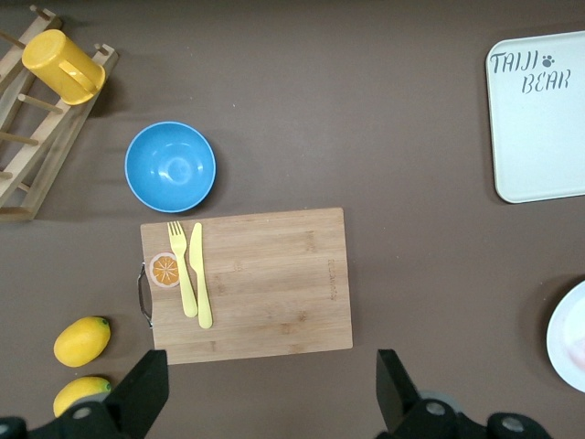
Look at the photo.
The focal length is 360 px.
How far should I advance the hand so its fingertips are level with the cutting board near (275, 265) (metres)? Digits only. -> 0.410
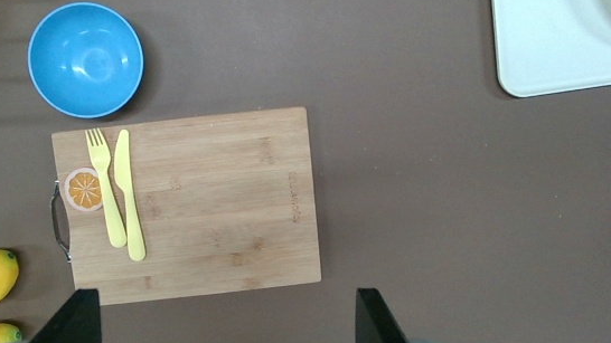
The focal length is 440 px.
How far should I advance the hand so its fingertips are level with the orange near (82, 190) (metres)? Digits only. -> 0.388
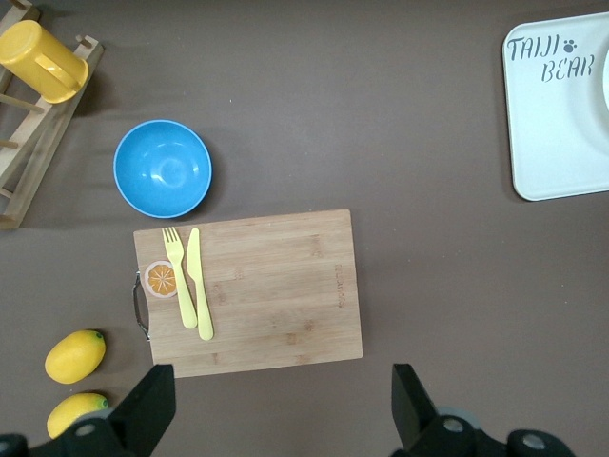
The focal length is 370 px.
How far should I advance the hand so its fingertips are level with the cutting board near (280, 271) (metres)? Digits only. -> 0.397
